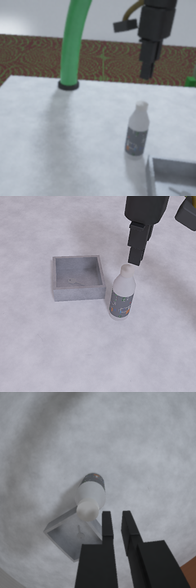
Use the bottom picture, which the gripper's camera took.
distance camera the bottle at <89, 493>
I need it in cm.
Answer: The depth is 18.9 cm.
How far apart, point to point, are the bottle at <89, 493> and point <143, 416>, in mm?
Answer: They're about 233 mm apart.
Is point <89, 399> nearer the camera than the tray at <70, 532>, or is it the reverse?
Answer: It's point <89, 399>.
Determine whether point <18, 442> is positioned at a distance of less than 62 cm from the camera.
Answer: yes
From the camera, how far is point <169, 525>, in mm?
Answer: Point <169, 525> sits about 354 mm away.
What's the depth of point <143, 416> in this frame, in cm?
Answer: Close to 26.4 cm.
